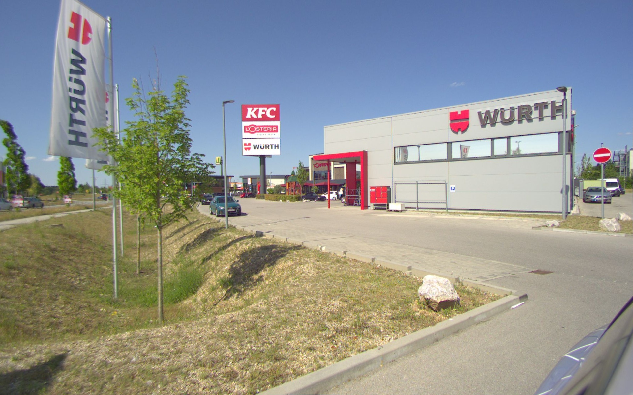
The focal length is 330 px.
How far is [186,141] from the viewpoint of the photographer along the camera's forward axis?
8386mm

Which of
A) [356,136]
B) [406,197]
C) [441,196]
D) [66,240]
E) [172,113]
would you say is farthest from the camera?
[356,136]

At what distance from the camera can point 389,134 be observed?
23885 millimetres

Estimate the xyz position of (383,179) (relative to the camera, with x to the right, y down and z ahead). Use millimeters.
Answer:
(5276, -1029, 24333)

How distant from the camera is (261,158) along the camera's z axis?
70.7 metres

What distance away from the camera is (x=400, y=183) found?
77.2 ft

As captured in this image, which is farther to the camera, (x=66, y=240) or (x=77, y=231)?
(x=77, y=231)

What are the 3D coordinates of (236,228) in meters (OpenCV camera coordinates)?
(-3.64, 1.62, 15.71)

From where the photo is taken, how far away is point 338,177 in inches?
2751

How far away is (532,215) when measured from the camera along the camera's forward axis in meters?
16.2

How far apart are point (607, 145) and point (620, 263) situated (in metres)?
8.59

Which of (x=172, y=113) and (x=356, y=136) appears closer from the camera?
(x=172, y=113)

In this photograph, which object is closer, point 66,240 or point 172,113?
point 172,113

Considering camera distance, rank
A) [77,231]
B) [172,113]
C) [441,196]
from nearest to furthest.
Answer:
[172,113] → [77,231] → [441,196]

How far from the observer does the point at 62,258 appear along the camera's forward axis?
10884 millimetres

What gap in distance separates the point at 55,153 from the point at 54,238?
5576 millimetres

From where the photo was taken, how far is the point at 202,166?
7.47 meters

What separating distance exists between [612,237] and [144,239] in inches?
955

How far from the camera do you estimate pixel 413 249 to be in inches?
364

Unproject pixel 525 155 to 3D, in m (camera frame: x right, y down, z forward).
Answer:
(12.19, -2.08, 18.69)

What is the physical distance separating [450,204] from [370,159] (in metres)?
6.62

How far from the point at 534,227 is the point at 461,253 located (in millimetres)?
6112

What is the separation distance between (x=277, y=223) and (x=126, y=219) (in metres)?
22.8
